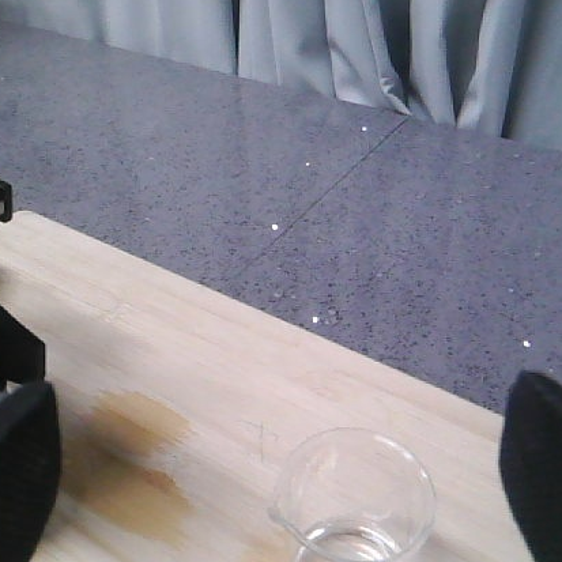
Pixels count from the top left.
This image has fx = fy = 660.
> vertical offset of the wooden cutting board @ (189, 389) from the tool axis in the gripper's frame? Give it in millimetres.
In the gripper's own frame, the vertical correction needed to align with the wooden cutting board @ (189, 389) is 110 mm down.
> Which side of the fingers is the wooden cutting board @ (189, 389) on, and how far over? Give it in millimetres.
Compared with the fingertips, the wooden cutting board @ (189, 389) sits off to the side by 47 mm to the left.
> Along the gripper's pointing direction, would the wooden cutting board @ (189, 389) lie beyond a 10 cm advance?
Yes.
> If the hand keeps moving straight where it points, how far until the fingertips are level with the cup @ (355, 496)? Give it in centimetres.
Along the tool axis, the cup @ (355, 496) sits beyond the tool tip by 9.0 cm.
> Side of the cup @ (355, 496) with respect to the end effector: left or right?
To bring the tool in line with the cup @ (355, 496), nudge it right.
